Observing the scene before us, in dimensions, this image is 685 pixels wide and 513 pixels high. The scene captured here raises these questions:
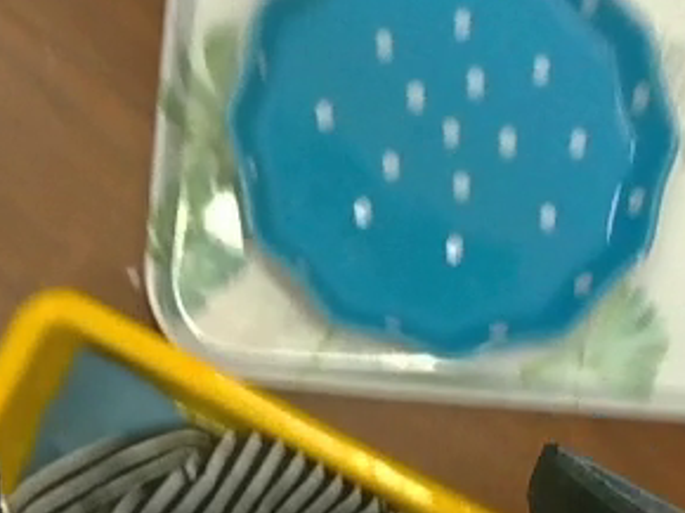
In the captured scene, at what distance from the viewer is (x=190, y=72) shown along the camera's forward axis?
16.49 inches

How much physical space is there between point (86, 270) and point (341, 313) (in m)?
0.114

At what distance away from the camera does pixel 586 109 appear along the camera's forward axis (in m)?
0.437

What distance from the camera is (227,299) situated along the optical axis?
1.347 ft

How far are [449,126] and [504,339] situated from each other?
97 millimetres

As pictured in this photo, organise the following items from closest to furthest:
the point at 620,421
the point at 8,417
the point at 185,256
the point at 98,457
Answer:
the point at 8,417 < the point at 98,457 < the point at 185,256 < the point at 620,421

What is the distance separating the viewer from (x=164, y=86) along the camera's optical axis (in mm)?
411

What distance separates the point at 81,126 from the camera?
1.356 feet

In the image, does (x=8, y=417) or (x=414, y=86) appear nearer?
(x=8, y=417)

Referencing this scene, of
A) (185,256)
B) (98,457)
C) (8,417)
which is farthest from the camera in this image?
(185,256)

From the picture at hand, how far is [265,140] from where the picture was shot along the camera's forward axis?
409 millimetres

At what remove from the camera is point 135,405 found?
0.383m

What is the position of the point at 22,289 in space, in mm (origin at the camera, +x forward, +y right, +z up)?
(399, -140, -14)

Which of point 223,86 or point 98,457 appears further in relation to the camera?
point 223,86

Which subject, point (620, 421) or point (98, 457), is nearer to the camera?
point (98, 457)

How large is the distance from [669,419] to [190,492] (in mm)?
234

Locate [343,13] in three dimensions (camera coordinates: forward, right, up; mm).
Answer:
(423, 0, 106)

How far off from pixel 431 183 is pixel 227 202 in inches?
3.55

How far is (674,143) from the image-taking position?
0.426 meters

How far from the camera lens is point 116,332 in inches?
13.57

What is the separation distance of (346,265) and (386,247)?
20mm

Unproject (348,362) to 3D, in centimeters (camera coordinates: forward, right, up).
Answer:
(41.4, 0.2, -4.8)

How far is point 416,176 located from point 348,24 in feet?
0.239
